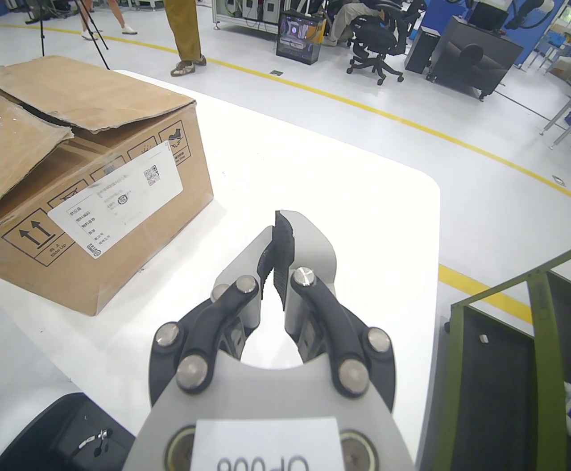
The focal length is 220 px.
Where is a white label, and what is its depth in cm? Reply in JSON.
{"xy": [98, 216], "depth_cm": 20.3}
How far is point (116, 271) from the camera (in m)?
0.253
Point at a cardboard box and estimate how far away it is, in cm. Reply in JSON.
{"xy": [94, 171], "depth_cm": 18.1}
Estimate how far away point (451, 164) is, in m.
1.612
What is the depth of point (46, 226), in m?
0.165
